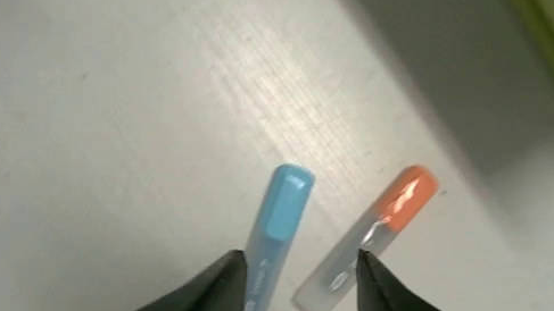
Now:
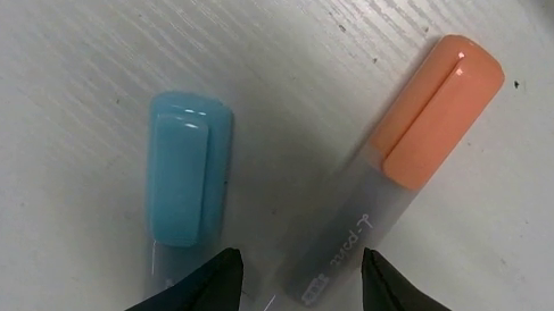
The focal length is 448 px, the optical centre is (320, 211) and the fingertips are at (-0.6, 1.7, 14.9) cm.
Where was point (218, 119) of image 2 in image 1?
[309, 181]
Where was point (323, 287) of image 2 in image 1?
[343, 280]
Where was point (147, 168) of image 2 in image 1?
[269, 197]
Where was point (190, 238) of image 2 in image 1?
[285, 234]
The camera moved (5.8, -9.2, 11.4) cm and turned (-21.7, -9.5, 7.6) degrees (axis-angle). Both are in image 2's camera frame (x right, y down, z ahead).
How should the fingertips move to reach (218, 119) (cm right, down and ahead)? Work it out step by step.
Match in image 1: (309, 181)
Lens distortion: small
With the camera's turn undone = (309, 181) rotated by (21.7, 9.5, -7.6) degrees = (371, -7)
Parallax in x = 371 − 218 = 153 px
Pixels from centre = 371 − 320 = 51 px
Depth = (focal length × move right − pixels from centre × move ahead) / parallax = (448 × 5.8 − 51 × 11.4) / 153 = (2598.4 − 581.4) / 153 = 2017 / 153 = 13.2 cm
Right of the camera = (x − centre x) × depth / focal length = (218 − 320) × 13.2 / 448 = -3.0 cm
Down from the camera = (y − centre y) × depth / focal length = (119 − 211) × 13.2 / 448 = -2.7 cm
Offset = (right, down, depth) − fingertips = (-3.0, -2.7, 13.2) − (-0.6, 1.7, 14.9) = (-2.4, -4.4, -1.7) cm
Between the fingers? no
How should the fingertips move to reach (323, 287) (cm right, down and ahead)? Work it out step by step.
Match in image 1: (343, 280)
Lens distortion: small
With the camera's turn undone = (343, 280) rotated by (21.7, 9.5, -7.6) degrees = (418, 99)
Parallax in y = 99 − 287 = -188 px
Pixels from centre = 99 − 211 = -112 px
Depth = (focal length × move down − pixels from centre × move ahead) / parallax = (448 × (-9.2) − (-112) × 11.4) / (-188) = (-4121.6 − (-1276.8)) / (-188) = -2844.8 / (-188) = 15.1 cm
Right of the camera = (x − centre x) × depth / focal length = (323 − 320) × 15.1 / 448 = 0.1 cm
Down from the camera = (y − centre y) × depth / focal length = (287 − 211) × 15.1 / 448 = 2.6 cm
Offset = (right, down, depth) − fingertips = (0.1, 2.6, 15.1) − (-0.6, 1.7, 14.9) = (0.7, 0.9, 0.2) cm
Between the fingers? yes
